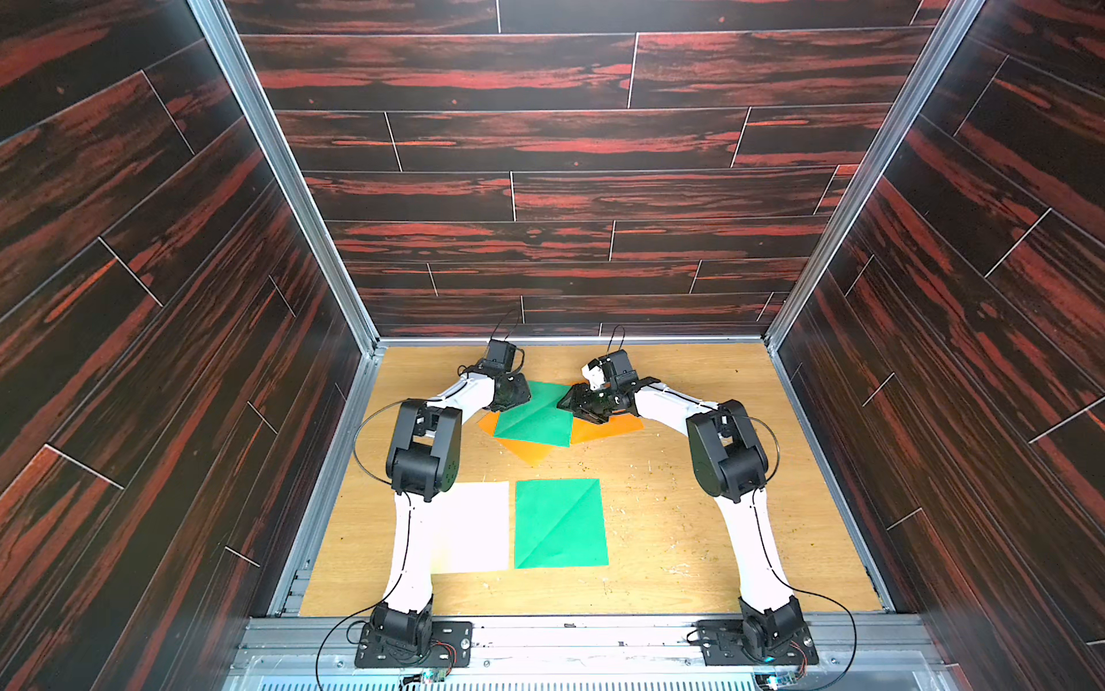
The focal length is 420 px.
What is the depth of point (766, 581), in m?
0.644
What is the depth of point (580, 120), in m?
0.794
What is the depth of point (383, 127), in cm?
80.9
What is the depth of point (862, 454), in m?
0.916
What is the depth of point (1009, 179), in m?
0.612
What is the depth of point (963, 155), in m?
0.681
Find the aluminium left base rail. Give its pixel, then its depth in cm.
(288, 600), 82.3 cm
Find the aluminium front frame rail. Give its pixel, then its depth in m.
(273, 652), 0.742 m
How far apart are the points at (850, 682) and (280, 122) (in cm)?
142.5
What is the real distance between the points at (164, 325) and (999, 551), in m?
1.269
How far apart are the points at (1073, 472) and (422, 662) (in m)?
0.981
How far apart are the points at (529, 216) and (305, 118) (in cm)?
46.1
